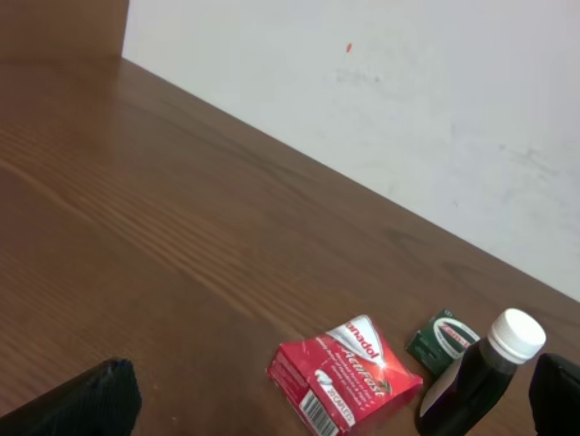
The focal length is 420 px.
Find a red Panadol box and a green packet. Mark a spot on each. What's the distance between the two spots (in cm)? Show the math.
Red Panadol box: pixel (337, 371), depth ≈ 27.2 cm
Green packet: pixel (440, 343), depth ≈ 35.6 cm
Offset across the image ≈ 9.1 cm
Depth offset = 35.6 − 27.2 = 8.4 cm
Total distance = √(offset across the image² + depth offset²) = √(9.1² + 8.4²) = 12.4 cm
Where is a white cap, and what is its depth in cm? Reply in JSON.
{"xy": [516, 336], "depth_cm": 25.6}
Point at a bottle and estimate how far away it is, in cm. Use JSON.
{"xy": [465, 391], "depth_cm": 27.5}
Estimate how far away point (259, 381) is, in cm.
28.8
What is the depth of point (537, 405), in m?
0.093
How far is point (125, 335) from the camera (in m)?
0.277
